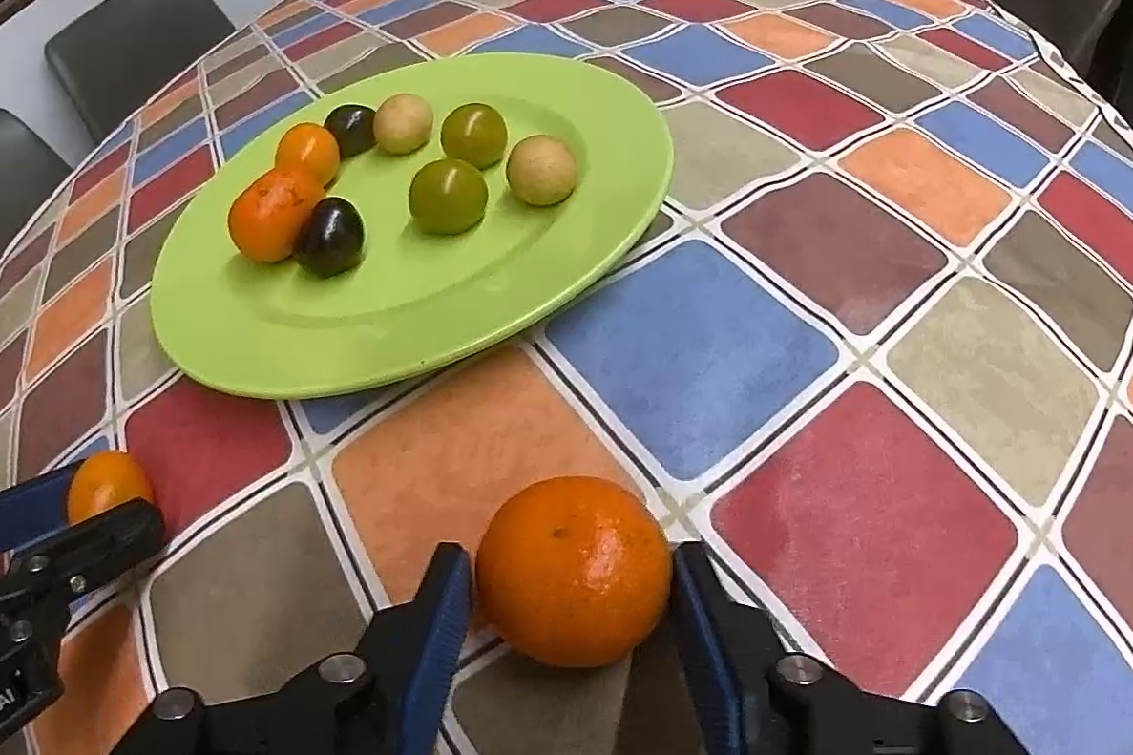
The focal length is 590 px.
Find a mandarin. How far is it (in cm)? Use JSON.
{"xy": [573, 561], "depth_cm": 10.6}
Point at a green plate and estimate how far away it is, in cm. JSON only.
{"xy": [250, 329], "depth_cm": 17.9}
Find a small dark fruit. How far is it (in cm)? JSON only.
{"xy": [329, 247], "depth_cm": 18.7}
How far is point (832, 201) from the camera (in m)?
0.204
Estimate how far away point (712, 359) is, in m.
0.167
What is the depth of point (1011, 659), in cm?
10.6
